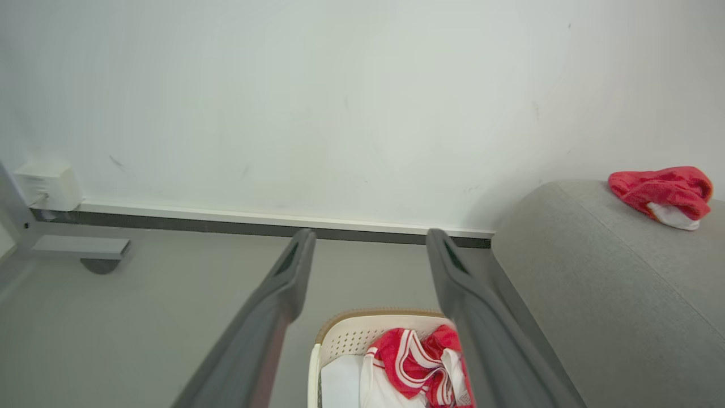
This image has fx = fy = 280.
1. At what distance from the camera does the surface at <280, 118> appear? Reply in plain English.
In this image, the depth of the surface at <280, 118> is roughly 0.570 metres.
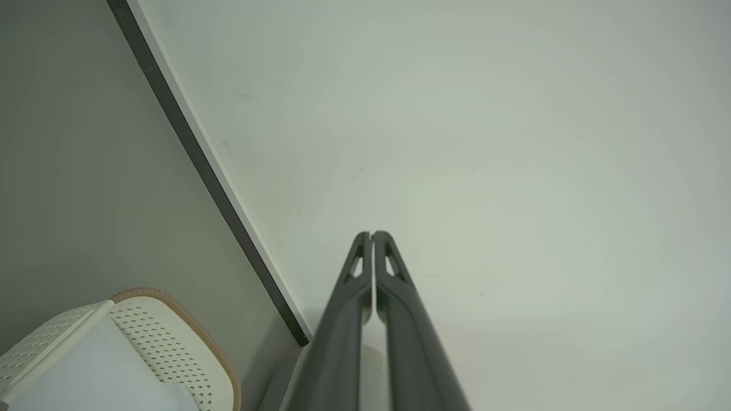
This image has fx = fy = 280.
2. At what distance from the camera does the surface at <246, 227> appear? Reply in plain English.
In this image, the depth of the surface at <246, 227> is roughly 0.709 metres.
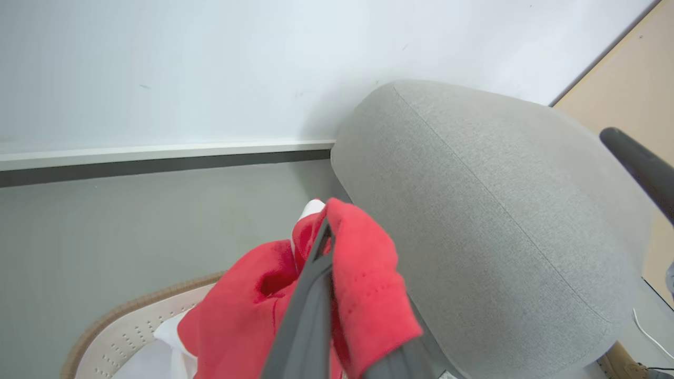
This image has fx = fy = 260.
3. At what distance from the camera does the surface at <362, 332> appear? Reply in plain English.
In this image, the depth of the surface at <362, 332> is roughly 0.061 metres.
